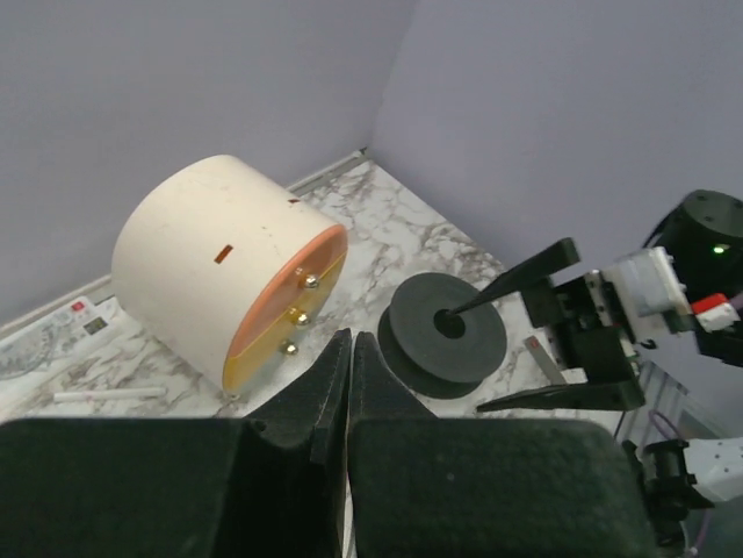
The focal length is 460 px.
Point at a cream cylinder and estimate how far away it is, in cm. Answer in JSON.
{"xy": [225, 264], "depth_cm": 44.9}
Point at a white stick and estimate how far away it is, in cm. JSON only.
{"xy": [135, 392], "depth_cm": 57.6}
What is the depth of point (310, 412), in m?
0.082
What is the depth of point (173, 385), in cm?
60.0
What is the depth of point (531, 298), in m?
0.409
